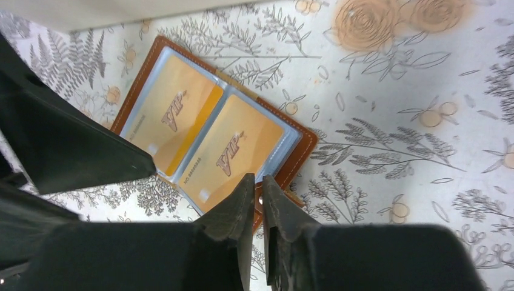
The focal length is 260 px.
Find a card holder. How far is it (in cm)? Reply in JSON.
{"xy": [214, 136], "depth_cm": 19.9}
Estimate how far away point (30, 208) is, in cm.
8.5
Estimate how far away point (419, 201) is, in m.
0.161
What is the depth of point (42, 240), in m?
0.089
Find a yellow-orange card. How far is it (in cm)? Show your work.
Location: (243, 136)
Edges: (196, 205), (259, 111)
Apparent size = √((259 − 196)² + (205 − 111)²) = 113 px
Actual size ≈ 8.8 cm
Distance = focal length × actual size ÷ apparent size = 260 × 8.8 ÷ 113 = 20.2 cm
